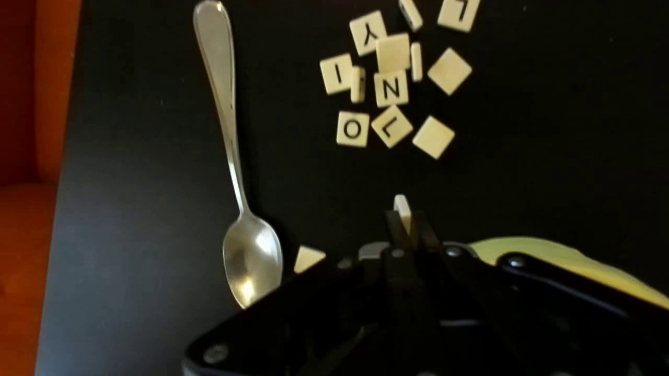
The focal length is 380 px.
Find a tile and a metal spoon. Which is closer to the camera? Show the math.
Tile: at (368, 26), depth ≈ 22.1 cm
Metal spoon: at (252, 246), depth ≈ 25.9 cm
Compare the depths: 22.1 < 25.9
Answer: tile
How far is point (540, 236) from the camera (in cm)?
24.4
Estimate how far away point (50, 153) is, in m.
0.774
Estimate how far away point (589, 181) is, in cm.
23.2
